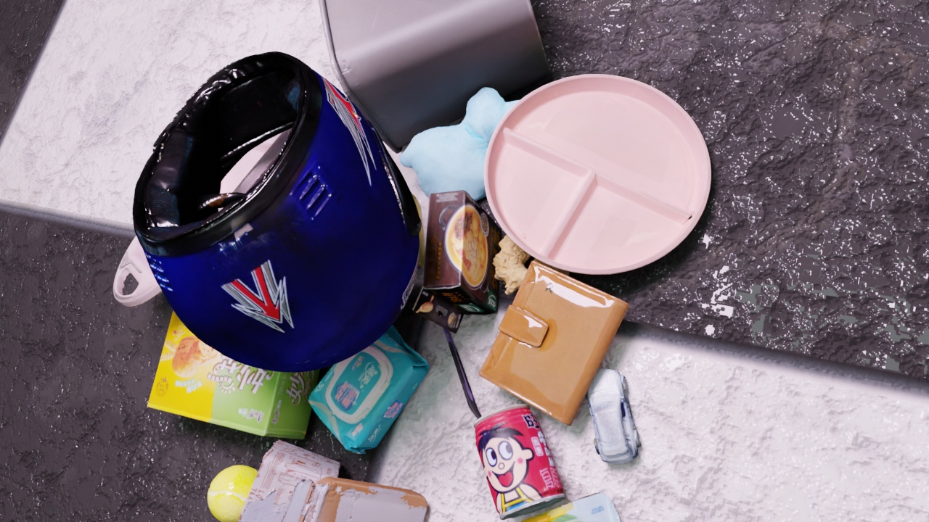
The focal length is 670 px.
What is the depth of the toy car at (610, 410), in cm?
63.8
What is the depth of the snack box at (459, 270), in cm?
70.7
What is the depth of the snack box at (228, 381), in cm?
81.1
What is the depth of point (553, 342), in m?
0.641
